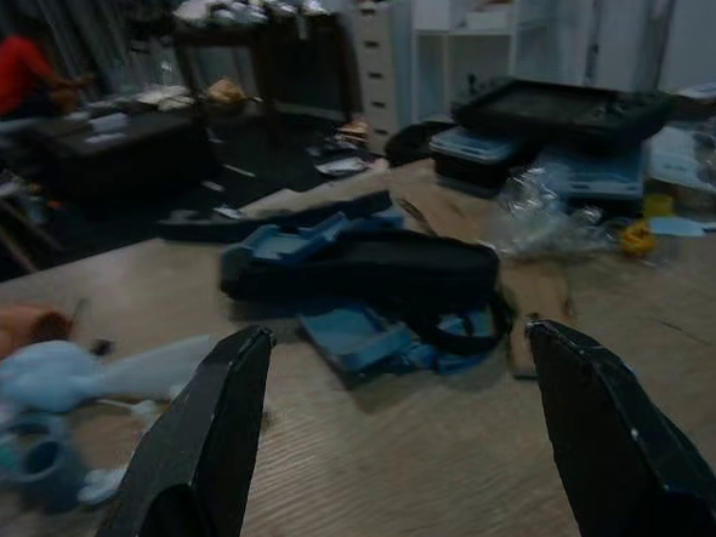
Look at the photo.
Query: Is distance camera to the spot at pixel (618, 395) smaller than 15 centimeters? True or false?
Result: True
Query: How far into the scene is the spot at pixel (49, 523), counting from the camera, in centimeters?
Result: About 25.8 centimeters
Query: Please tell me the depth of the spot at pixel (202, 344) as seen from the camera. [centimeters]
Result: About 32.2 centimeters
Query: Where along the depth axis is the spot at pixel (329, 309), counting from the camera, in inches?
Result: About 14.4 inches
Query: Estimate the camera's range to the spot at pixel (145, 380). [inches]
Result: About 12.5 inches
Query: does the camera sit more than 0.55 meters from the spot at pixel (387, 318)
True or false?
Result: False
